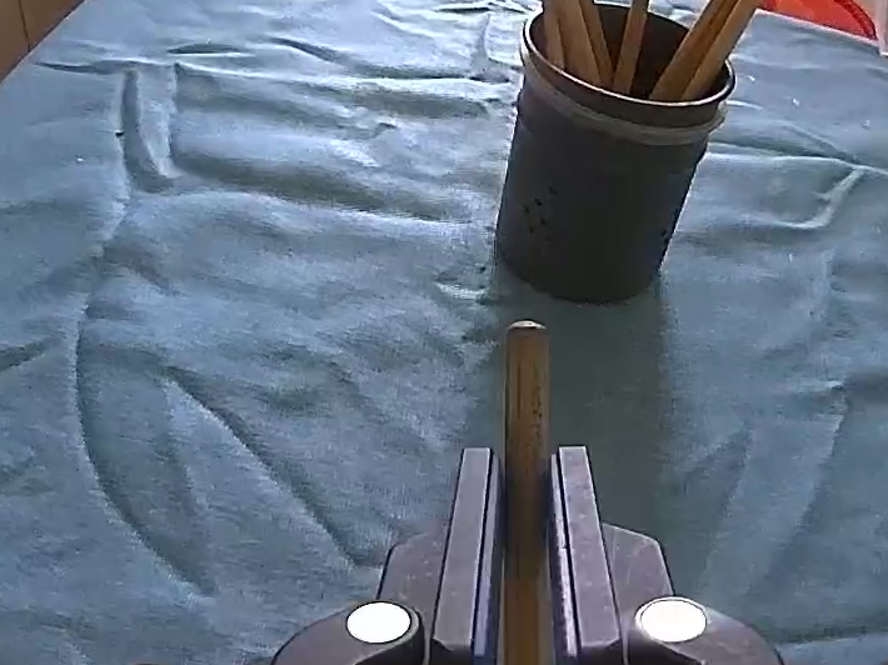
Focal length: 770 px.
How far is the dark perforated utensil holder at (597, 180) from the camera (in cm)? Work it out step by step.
Real size: about 7.1 cm
Edges: (511, 146), (687, 194)
Size in pixels = sqrt((687 - 511)^2 + (194 - 146)^2) = 182 px
Depth = focal length * real size / size in pixels = 770 * 7.1 / 182 = 30.0 cm
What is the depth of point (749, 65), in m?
0.516
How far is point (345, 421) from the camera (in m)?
0.265
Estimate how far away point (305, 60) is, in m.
0.430
